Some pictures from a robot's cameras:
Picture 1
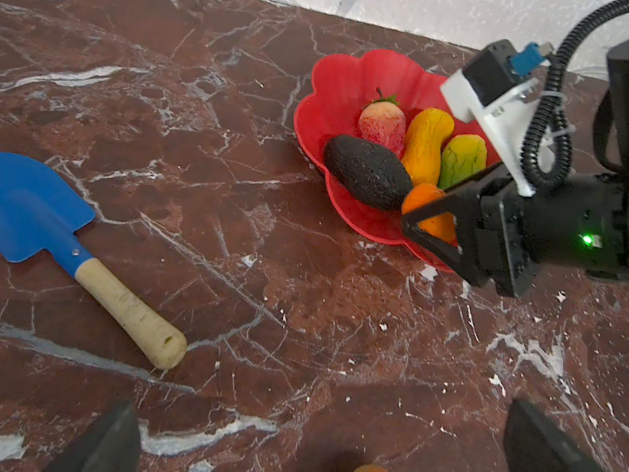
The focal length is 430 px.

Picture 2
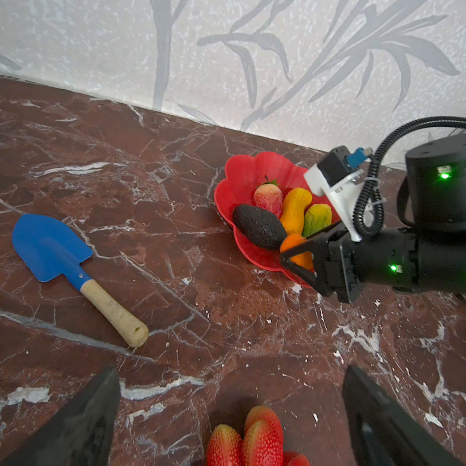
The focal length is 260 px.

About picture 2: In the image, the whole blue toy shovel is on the left.
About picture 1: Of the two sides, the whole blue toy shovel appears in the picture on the left.
